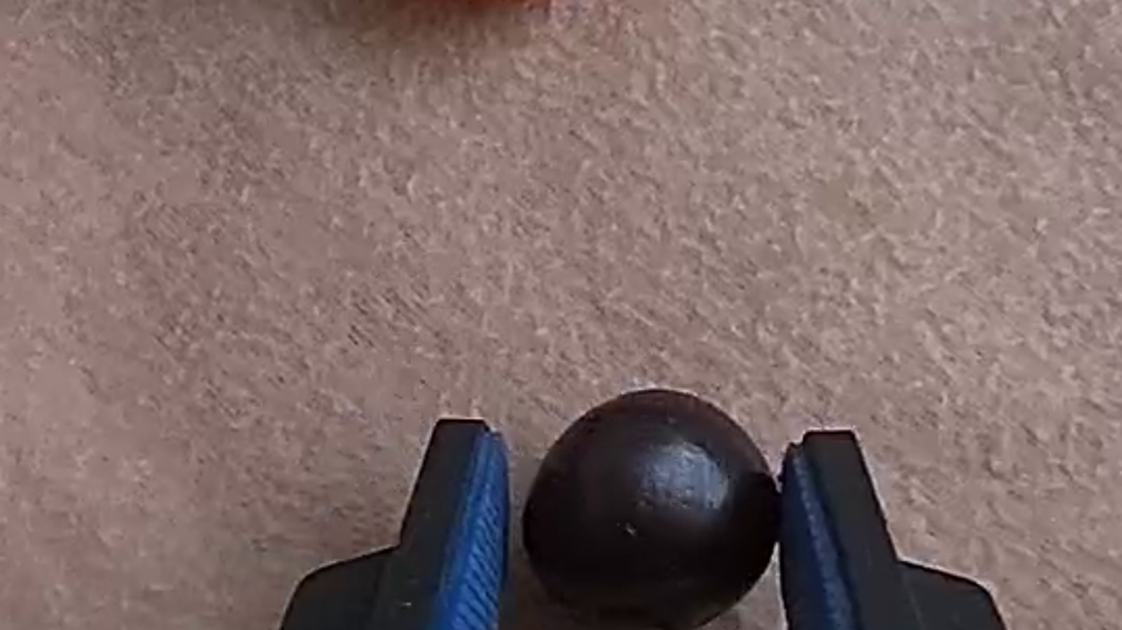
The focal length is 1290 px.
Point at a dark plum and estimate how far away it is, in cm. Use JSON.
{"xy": [647, 503], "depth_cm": 11.6}
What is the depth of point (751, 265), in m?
0.149
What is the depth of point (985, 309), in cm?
15.0
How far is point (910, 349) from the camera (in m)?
0.147
